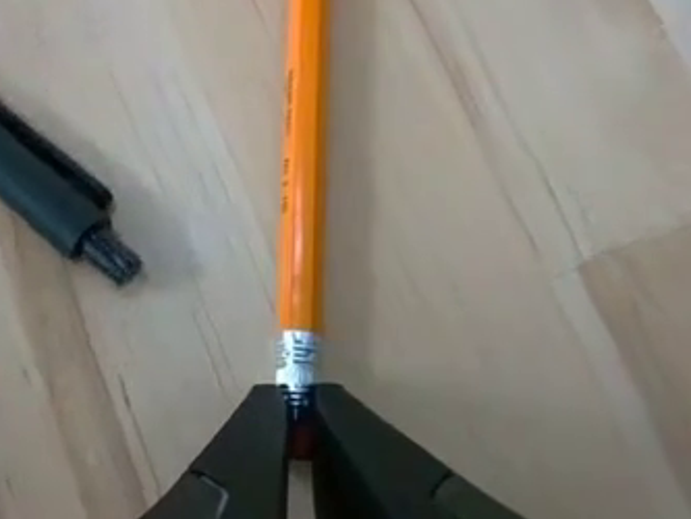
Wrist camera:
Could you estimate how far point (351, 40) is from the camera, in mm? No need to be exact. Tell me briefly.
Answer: Looks like 132 mm.
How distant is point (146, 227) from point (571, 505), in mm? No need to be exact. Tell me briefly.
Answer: I get 87 mm.
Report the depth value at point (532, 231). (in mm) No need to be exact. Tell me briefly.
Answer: The camera is 128 mm from point (532, 231).
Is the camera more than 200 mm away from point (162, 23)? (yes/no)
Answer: No.
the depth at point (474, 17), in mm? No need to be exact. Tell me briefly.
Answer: The camera is 137 mm from point (474, 17).
